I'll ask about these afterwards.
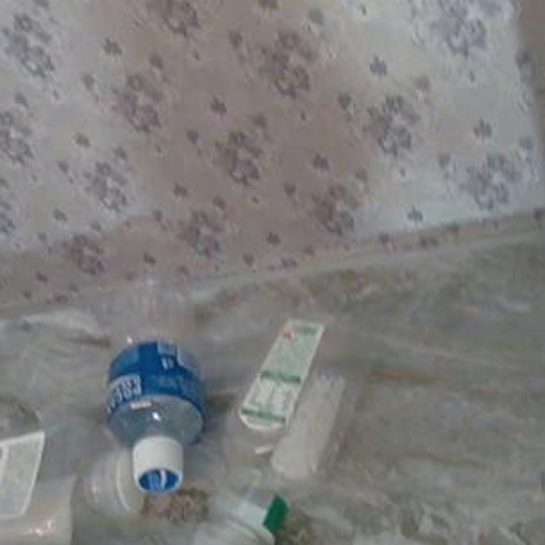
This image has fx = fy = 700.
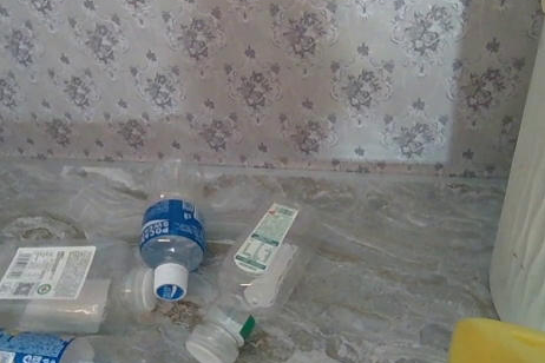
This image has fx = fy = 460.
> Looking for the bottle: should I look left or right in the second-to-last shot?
left
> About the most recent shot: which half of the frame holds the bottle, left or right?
left
